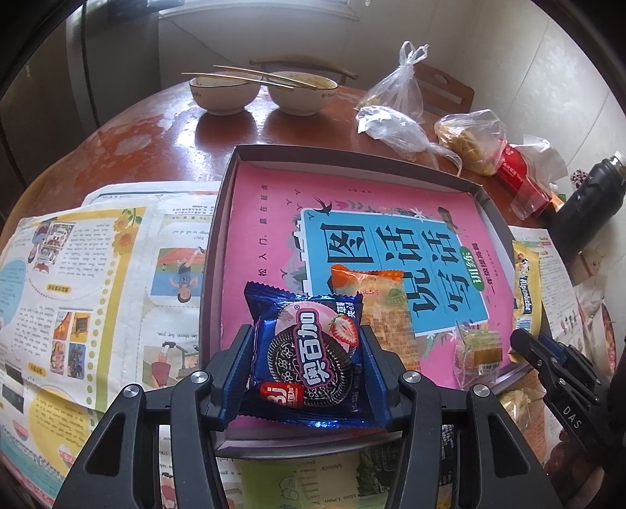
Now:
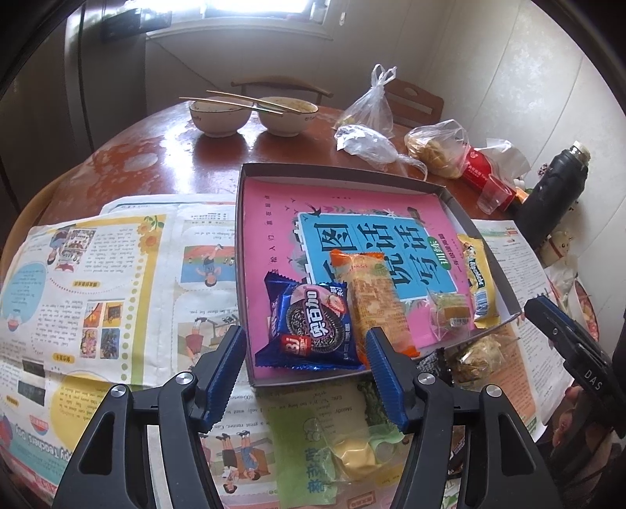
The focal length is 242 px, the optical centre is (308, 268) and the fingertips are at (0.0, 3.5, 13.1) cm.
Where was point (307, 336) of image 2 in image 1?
[299, 384]
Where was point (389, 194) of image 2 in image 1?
[417, 190]
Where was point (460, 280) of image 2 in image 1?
[493, 304]
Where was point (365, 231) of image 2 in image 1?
[385, 237]
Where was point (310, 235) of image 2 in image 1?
[314, 239]
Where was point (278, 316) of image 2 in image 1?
[257, 354]
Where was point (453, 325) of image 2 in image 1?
[481, 373]
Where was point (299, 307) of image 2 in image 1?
[288, 338]
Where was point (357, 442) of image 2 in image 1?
[341, 506]
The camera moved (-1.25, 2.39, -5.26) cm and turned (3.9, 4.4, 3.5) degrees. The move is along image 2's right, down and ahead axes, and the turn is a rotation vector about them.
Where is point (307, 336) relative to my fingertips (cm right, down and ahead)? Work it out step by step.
Match in image 1: (299, 384)
Lens distortion: too large to triangulate
Depth by eye ≈ 15.2 cm
Right of the camera = (x - centre x) · depth / focal length = (307 - 308) · 15.2 / 242 = -0.1 cm
Down from the camera = (y - centre y) · depth / focal length = (336 - 268) · 15.2 / 242 = 4.3 cm
Offset = (right, down, depth) - fingertips = (-0.1, 4.3, 15.2) - (0.0, 3.5, 13.1) = (-0.1, 0.8, 2.1) cm
Between the fingers? no
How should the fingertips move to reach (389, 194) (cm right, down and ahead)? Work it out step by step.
Match in image 1: (417, 190)
Lens distortion: too large to triangulate
Depth by eye ≈ 31.5 cm
Right of the camera ≈ 11.4 cm
Down from the camera ≈ -10.3 cm
Offset = (right, down, depth) - fingertips = (11.4, -10.3, 31.5) - (0.0, 3.5, 13.1) = (11.4, -13.8, 18.4) cm
Between the fingers? no
